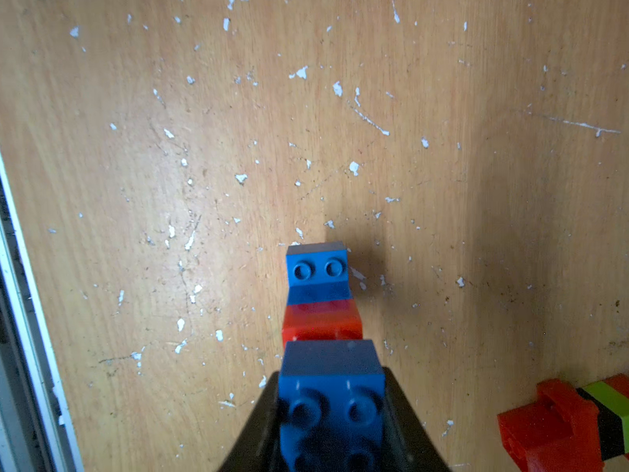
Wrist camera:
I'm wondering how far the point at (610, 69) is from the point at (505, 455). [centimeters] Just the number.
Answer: 29.9
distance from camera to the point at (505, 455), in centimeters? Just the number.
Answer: 23.2
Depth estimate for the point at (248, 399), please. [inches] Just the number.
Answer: 8.5
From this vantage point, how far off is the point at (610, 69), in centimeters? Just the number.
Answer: 17.5
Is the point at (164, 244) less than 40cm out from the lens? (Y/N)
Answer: Y
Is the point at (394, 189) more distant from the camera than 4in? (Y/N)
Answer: Y
